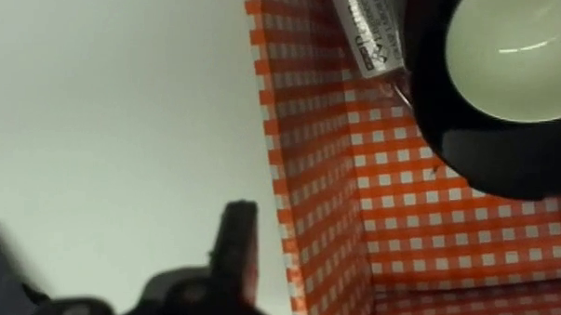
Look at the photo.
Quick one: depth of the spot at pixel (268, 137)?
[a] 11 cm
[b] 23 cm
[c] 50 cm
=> b
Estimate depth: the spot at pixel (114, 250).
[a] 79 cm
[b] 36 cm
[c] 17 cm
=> b
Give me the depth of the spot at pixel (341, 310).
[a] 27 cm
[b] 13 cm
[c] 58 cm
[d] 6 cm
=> a
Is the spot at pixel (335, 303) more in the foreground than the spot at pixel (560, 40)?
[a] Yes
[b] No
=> b
